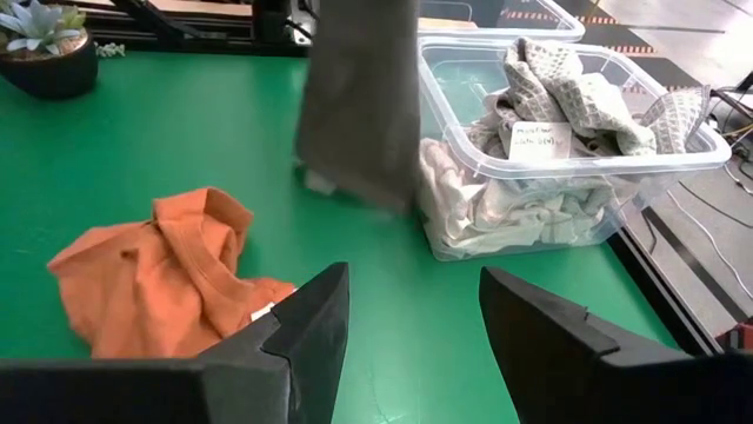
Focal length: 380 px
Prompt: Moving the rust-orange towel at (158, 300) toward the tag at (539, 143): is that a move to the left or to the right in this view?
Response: right

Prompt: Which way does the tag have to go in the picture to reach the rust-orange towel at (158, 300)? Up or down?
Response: down

